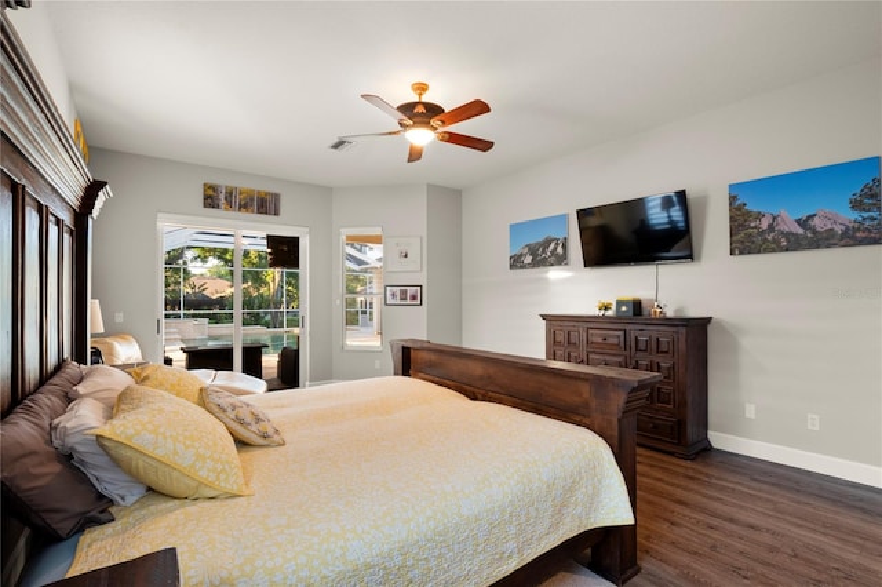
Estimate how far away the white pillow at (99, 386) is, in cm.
185.9
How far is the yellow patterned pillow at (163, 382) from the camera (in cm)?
199.1
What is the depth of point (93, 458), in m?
1.25
